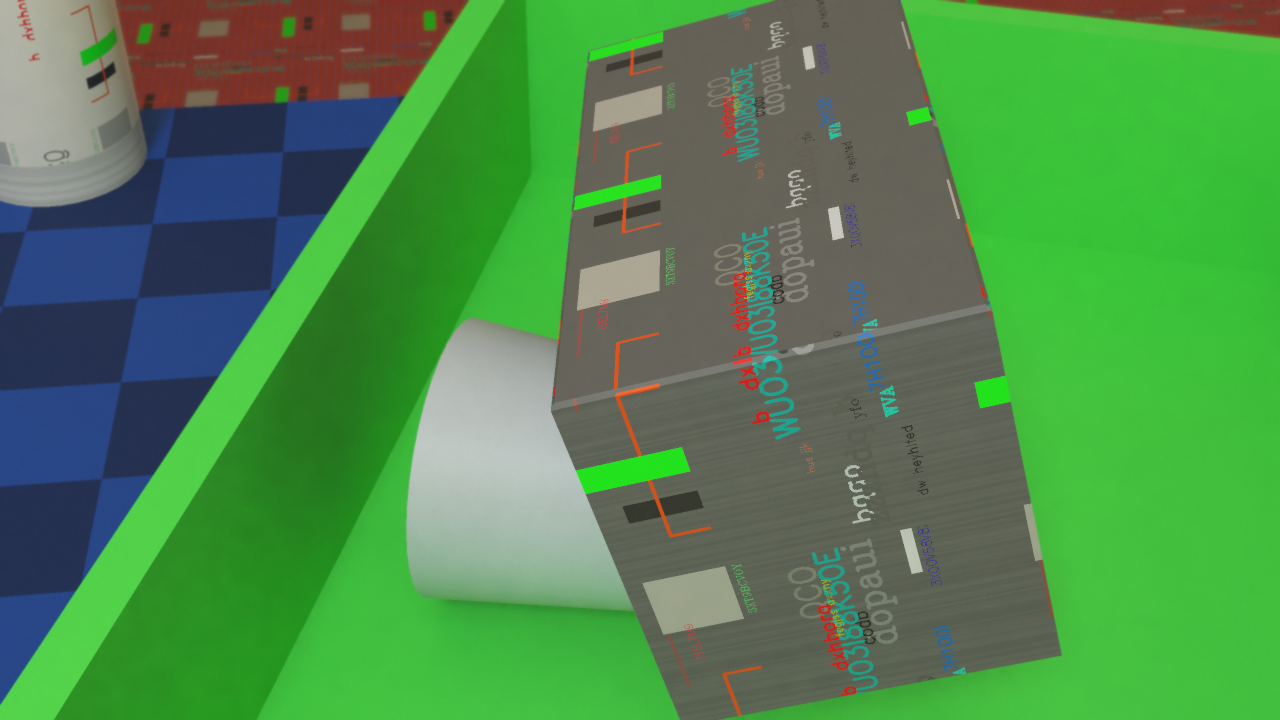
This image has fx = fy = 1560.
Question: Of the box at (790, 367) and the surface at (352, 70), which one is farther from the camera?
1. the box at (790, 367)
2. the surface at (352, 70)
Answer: 2

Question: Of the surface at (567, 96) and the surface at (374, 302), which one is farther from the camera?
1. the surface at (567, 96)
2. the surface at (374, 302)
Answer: 1

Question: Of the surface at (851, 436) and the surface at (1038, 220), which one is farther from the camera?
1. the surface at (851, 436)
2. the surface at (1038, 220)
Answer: 2

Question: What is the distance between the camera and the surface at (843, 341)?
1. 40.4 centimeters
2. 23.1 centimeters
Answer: 2

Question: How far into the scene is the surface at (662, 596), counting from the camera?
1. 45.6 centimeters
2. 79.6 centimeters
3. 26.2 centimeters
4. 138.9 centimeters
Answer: 3

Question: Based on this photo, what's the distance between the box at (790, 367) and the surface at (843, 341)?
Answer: 0.9 centimeters

